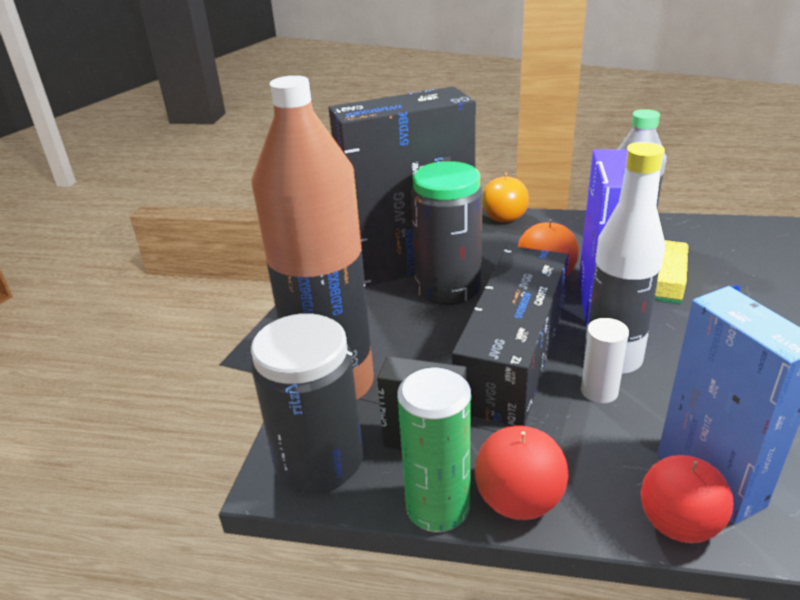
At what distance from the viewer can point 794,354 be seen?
1.485 feet

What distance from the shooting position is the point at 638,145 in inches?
23.59

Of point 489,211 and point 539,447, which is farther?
point 489,211

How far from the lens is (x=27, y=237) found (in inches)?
101.58

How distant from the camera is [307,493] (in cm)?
59.1

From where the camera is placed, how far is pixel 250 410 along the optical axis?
67.58 inches

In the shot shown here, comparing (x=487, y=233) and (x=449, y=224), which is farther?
(x=487, y=233)

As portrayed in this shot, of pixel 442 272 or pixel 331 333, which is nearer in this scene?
pixel 331 333

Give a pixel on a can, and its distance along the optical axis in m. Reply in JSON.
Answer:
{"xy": [435, 448], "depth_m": 0.492}

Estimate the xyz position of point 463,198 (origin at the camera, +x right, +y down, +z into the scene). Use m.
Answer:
(0.069, -0.111, 0.740)

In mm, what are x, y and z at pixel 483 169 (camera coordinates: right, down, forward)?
(354, -554, 2877)

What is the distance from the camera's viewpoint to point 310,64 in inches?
173.62

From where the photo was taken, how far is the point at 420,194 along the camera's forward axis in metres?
0.748

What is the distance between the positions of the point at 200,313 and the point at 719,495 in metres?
1.807

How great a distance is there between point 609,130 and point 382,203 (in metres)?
2.655

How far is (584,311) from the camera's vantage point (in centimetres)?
78.3

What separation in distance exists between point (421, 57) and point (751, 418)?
4254 millimetres

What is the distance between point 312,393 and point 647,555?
287 millimetres
